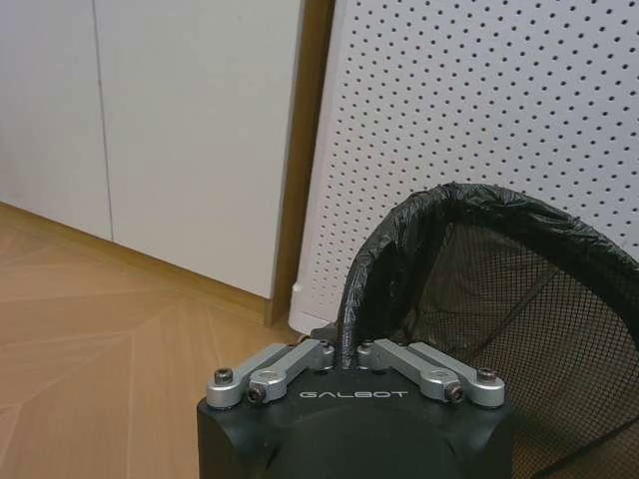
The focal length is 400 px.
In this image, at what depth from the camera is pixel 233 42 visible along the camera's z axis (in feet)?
1.968

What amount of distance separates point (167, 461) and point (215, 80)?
565 mm

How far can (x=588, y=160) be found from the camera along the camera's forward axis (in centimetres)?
45.5

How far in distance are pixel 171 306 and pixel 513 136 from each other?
0.691 metres

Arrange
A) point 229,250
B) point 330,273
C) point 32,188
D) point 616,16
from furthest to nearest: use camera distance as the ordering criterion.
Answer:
point 32,188, point 229,250, point 330,273, point 616,16

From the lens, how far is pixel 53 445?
0.511m

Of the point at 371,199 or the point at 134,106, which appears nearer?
the point at 371,199

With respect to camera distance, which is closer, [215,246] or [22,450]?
[22,450]

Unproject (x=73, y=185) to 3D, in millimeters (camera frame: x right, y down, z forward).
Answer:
(-538, -133, 850)

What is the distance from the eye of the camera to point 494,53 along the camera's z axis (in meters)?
0.456

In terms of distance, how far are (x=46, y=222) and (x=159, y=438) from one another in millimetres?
740

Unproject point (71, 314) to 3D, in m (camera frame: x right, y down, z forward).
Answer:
(-0.476, 0.132, 0.747)

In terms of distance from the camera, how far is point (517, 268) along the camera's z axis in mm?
263

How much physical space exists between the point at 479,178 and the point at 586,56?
0.168 m

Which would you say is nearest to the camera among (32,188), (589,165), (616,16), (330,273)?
(616,16)

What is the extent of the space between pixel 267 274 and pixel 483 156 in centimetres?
41.8

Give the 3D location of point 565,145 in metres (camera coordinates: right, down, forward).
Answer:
(0.288, -0.119, 0.459)

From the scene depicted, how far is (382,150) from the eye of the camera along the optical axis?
1.783 ft

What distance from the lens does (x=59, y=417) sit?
0.549 metres

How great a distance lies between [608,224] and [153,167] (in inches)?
28.68

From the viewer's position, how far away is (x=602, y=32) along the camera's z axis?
16.29 inches

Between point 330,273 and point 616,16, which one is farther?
point 330,273

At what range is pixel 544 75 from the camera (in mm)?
444
